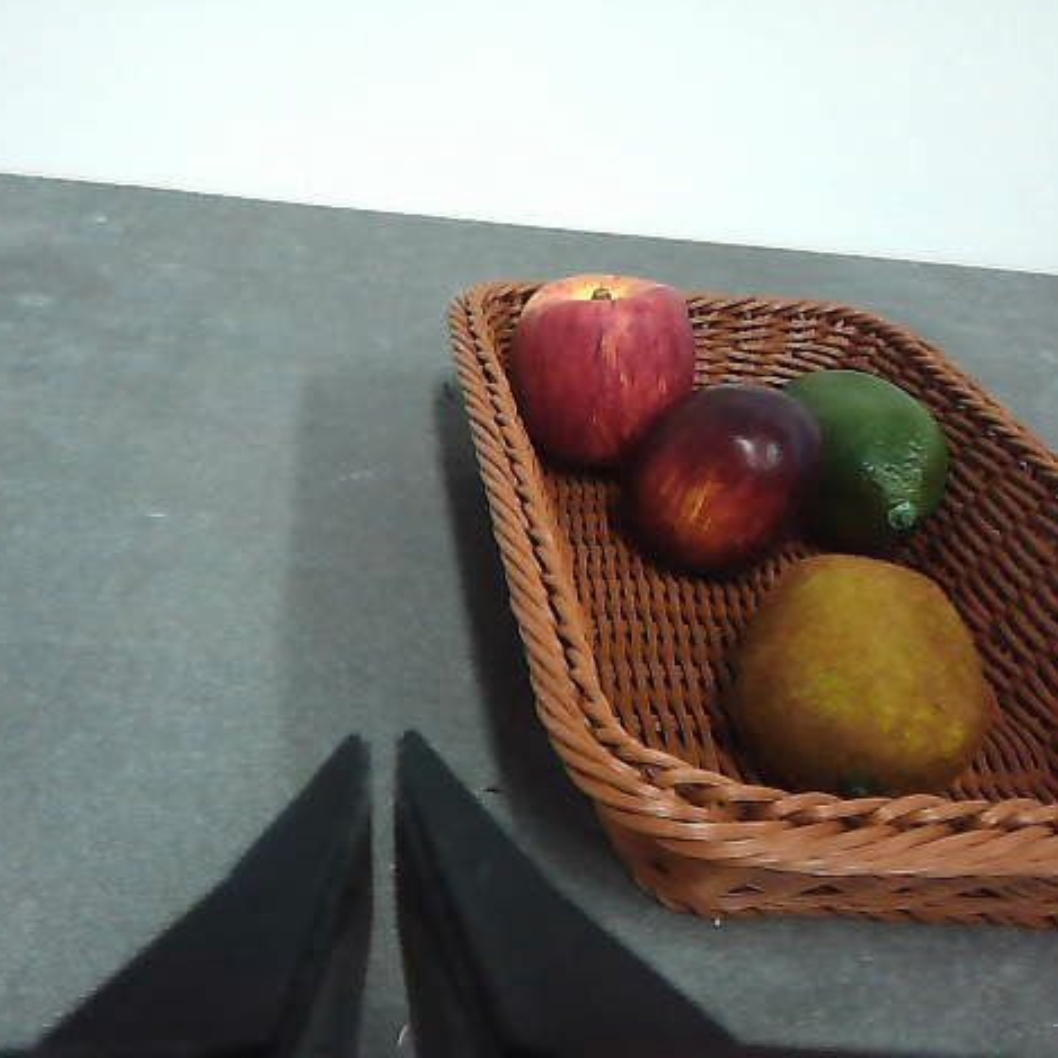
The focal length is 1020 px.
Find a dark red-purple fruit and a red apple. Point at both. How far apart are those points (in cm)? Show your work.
Dark red-purple fruit: pixel (723, 470), depth ≈ 32.4 cm
Red apple: pixel (603, 364), depth ≈ 36.5 cm
Gap across the image ≈ 4.9 cm
Depth gap = 36.5 - 32.4 = 4.1 cm
Distance = √(gap across the image² + depth gap²) = √(4.9² + 4.1²) = 6.4 cm
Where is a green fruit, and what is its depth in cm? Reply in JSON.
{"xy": [869, 456], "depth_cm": 34.5}
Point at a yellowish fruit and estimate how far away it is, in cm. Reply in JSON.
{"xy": [856, 673], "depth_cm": 25.0}
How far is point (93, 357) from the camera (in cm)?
47.5
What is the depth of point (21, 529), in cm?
35.4
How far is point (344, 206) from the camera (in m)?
0.712
